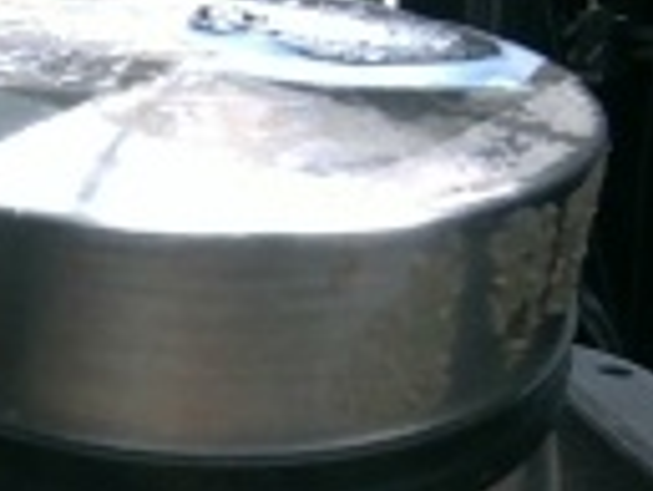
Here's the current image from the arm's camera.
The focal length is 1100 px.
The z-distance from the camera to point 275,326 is 61mm.
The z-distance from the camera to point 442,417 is 68mm.
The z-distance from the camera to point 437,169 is 69mm.
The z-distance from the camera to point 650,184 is 1344mm.
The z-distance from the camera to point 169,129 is 70mm.
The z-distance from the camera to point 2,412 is 62mm.
